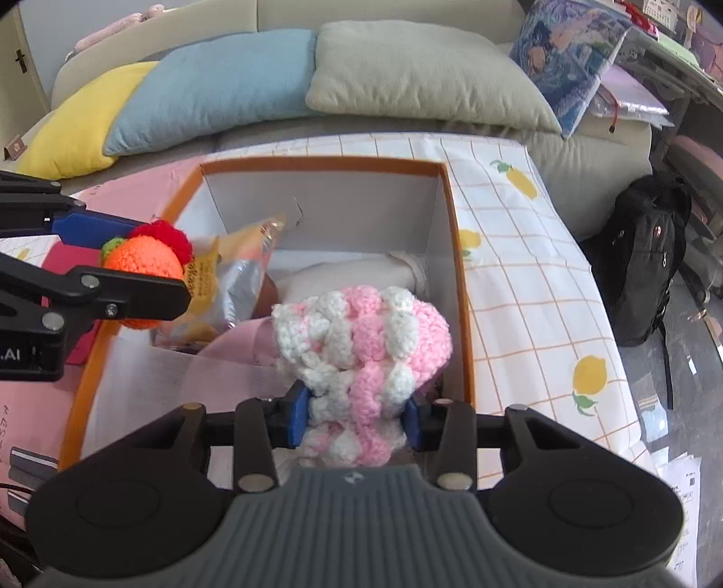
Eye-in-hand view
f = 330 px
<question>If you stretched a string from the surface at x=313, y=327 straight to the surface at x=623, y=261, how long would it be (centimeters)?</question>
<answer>about 71.4 cm</answer>
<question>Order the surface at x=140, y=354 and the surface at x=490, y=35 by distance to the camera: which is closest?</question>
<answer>the surface at x=140, y=354</answer>
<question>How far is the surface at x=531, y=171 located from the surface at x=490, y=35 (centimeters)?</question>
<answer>about 87.4 cm</answer>
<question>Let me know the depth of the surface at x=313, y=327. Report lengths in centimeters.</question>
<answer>about 13.5 cm</answer>
